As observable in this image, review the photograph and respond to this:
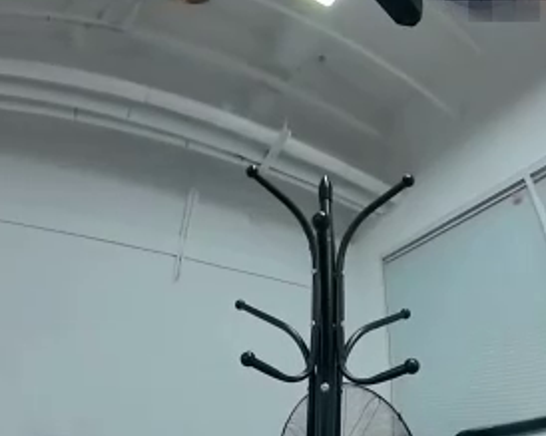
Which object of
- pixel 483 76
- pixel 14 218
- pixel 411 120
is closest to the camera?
pixel 14 218

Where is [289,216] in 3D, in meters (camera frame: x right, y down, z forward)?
(0.128, -0.018, 2.333)

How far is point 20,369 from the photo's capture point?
1.071 meters

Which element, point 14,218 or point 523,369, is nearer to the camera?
point 523,369

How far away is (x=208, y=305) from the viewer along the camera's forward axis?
5.464 ft

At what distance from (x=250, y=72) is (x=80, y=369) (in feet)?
6.649

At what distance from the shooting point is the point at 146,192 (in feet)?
6.311

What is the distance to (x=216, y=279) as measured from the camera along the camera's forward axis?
1782mm

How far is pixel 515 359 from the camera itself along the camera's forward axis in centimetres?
101.7

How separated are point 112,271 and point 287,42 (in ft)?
6.416

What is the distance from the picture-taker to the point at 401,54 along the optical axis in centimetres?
218.5

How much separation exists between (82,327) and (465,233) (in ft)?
6.998

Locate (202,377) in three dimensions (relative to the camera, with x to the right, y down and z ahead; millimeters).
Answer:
(-389, 826, 1408)

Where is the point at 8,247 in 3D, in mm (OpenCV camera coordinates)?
(-1438, 57, 1364)

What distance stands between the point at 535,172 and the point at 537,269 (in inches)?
19.67

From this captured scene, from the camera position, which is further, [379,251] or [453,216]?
[379,251]

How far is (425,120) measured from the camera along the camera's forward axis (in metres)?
2.208

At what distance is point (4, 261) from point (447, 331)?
2.435 meters

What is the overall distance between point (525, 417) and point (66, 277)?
233.2 centimetres

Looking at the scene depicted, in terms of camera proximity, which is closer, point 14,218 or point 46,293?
point 46,293

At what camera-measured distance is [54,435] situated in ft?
3.163

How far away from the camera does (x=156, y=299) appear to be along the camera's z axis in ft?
5.118

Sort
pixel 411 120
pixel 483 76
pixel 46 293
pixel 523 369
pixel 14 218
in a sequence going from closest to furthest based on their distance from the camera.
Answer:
1. pixel 523 369
2. pixel 46 293
3. pixel 14 218
4. pixel 483 76
5. pixel 411 120
